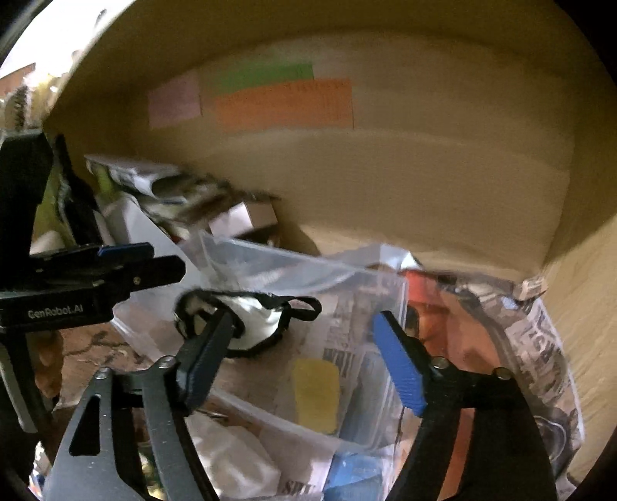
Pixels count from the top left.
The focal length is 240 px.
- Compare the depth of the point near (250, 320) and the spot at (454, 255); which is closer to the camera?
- The point near (250, 320)
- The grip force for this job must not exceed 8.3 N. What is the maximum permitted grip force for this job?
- 8.3 N
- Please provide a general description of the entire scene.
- A clear plastic bin holding a few items stands on a cluttered surface covered with printed paper, in front of a plain tan backdrop with coloured paper pieces on it. The black jaws of a gripper extend from the bottom of the view, and another black device is visible on the left. Assorted papers and other items are piled around the bin.
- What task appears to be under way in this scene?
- Handheld grippers appear to be in use for handling items in or around a container.
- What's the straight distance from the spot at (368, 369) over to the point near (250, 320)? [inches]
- 5.0 inches
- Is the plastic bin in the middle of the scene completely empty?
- No, it is not.
